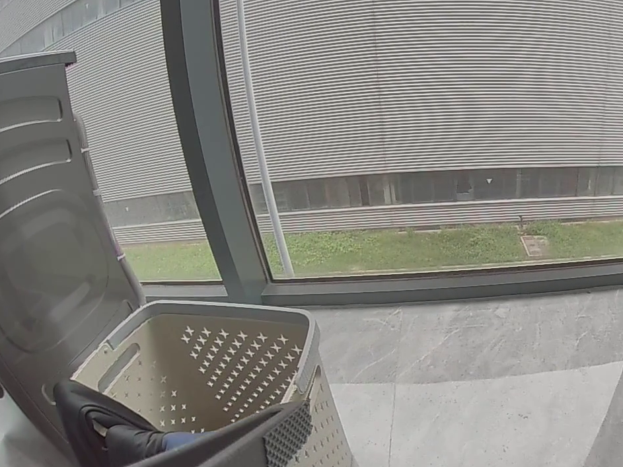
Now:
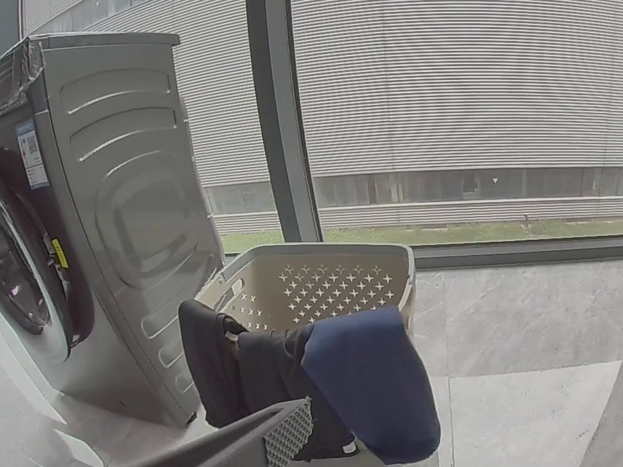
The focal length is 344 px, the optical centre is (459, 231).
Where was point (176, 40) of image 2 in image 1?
[72, 58]
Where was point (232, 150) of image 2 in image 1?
[165, 171]
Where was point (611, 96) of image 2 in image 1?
[601, 98]
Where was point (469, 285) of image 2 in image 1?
[430, 326]
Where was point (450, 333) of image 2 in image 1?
[399, 393]
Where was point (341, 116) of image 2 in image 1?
[279, 130]
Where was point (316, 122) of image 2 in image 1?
[251, 137]
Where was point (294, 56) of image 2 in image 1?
[224, 62]
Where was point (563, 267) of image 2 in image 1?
[543, 302]
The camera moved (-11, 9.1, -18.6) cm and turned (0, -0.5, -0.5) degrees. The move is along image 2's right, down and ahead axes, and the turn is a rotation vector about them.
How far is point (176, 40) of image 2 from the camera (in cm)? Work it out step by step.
Same point in image 1: (72, 58)
Lens distortion: too large to triangulate
Depth: about 59.3 cm
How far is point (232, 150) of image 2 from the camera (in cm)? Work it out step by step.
Same point in image 1: (165, 171)
Lens distortion: too large to triangulate
Depth: about 105.6 cm
